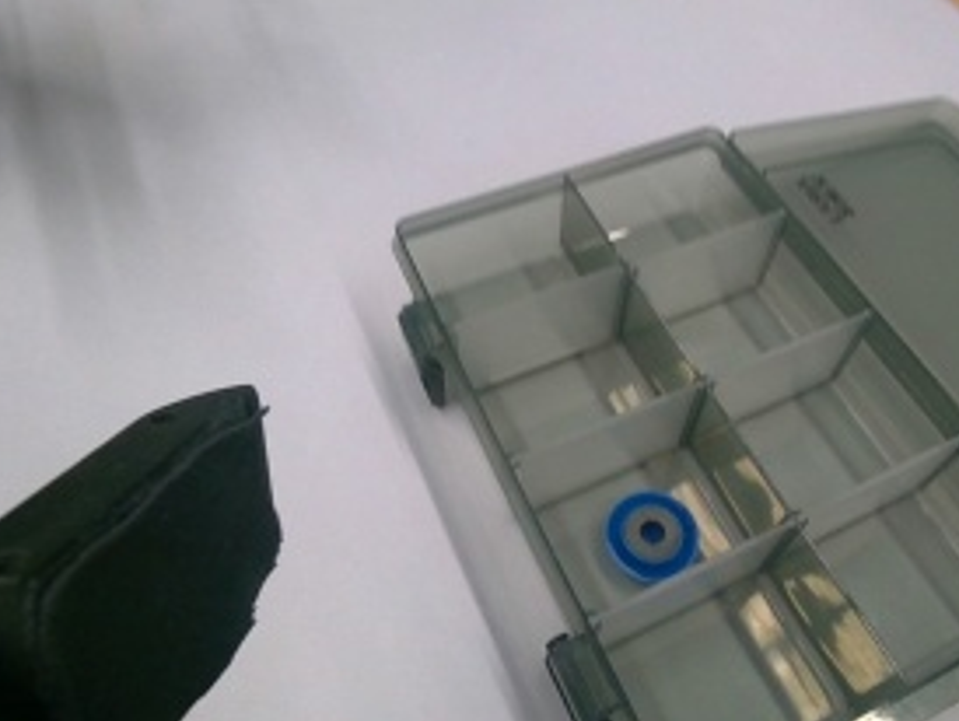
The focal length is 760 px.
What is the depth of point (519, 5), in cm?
40.1
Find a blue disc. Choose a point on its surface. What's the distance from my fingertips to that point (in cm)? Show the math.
Where the fingertips would meet: pixel (632, 404), depth: about 11.2 cm
Blue disc: pixel (649, 526), depth: about 24.0 cm
Forward = object depth - fingertip depth = 24.0 - 11.2 = 12.8 cm
Right of the fingertips: about 1.5 cm
Down from the fingertips: about 4.6 cm
Straight-line distance = sqrt(forward^2 + right^2 + down^2) = sqrt(12.8^2 + 1.5^2 + 4.6^2) = 13.7 cm
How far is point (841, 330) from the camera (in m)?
0.247
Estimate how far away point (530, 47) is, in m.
0.382
